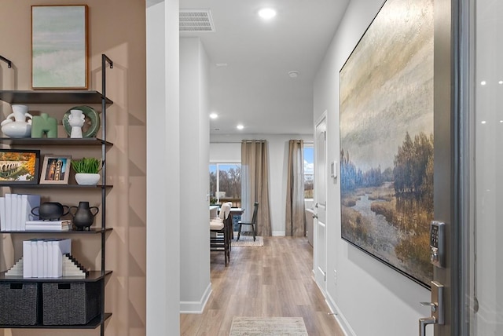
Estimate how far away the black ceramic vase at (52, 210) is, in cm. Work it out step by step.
Edges: (30, 211), (69, 211)
Real size ≈ 21.3 cm
Apparent size = 69 - 30 = 39 px
Focal length ≈ 370 px
Distance from the camera = focal length × real size / apparent size = 370 × 21.3 / 39 = 202.1 cm
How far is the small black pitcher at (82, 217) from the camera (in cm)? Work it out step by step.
Edges: (69, 208), (98, 208)
Real size ≈ 15.9 cm
Apparent size = 98 - 69 = 29 px
Distance from the camera = focal length × real size / apparent size = 370 × 15.9 / 29 = 202.9 cm
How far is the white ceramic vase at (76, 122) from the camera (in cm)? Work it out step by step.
Edges: (76, 109), (76, 138)
Real size ≈ 16.2 cm
Apparent size = 138 - 109 = 29 px
Distance from the camera = focal length × real size / apparent size = 370 × 16.2 / 29 = 206.7 cm
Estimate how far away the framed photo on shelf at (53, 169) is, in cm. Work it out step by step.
Edges: (41, 169), (70, 169)
Real size ≈ 16.1 cm
Apparent size = 70 - 41 = 29 px
Distance from the camera = focal length × real size / apparent size = 370 × 16.1 / 29 = 205.4 cm
